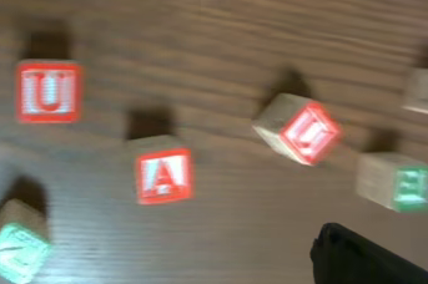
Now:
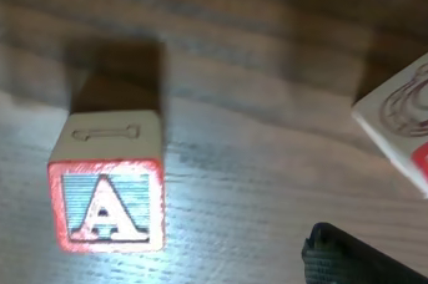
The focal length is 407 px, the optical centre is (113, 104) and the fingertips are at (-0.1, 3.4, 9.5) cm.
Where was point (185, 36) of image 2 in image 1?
[181, 97]
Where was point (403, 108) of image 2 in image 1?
[272, 119]
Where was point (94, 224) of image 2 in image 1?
[156, 187]
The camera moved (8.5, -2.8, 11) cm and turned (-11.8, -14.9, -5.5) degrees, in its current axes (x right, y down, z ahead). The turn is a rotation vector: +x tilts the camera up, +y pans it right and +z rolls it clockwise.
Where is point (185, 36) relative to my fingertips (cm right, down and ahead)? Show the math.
Match in image 1: (181, 97)
Lens distortion: small
Without the rotation = (181, 97) rotated by (11.8, 14.9, 5.5) degrees = (306, 20)
Shift in x = 306 - 185 = 121 px
Pixels from centre = 306 - 113 = 193 px
Depth = (focal length · move right - pixels from centre · move ahead) / shift = (407 · 8.5 - 193 · 11) / 121 = (3459.5 - 2123) / 121 = 1336.5 / 121 = 11.0 cm
Right of the camera = (x - centre x) · depth / focal length = (185 - 113) · 11.0 / 407 = 1.9 cm
Down from the camera = (y - centre y) · depth / focal length = (36 - 104) · 11.0 / 407 = -1.8 cm
From the fingertips = (right, down, depth) - fingertips = (1.9, -1.8, 11.0) - (-0.1, 3.4, 9.5) = (2.0, -5.2, 1.5) cm
Is that point where the fingertips would close? no
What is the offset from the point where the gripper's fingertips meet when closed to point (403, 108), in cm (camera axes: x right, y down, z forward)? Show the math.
Match in image 1: (272, 119)
Lens distortion: small
Without the rotation = (272, 119) rotated by (11.8, 14.9, 5.5) degrees = (416, 53)
Shift in y = 53 - 108 = -55 px
Pixels from centre = 53 - 104 = -51 px
Depth = (focal length · move down - pixels from centre · move ahead) / shift = (407 · (-2.8) - (-51) · 11) / (-55) = (-1139.6 - (-561)) / (-55) = -578.6 / (-55) = 10.5 cm
Right of the camera = (x - centre x) · depth / focal length = (403 - 113) · 10.5 / 407 = 7.5 cm
Down from the camera = (y - centre y) · depth / focal length = (108 - 104) · 10.5 / 407 = 0.1 cm
From the fingertips = (right, down, depth) - fingertips = (7.5, 0.1, 10.5) - (-0.1, 3.4, 9.5) = (7.6, -3.3, 1.0) cm
Is that point where the fingertips would close? no
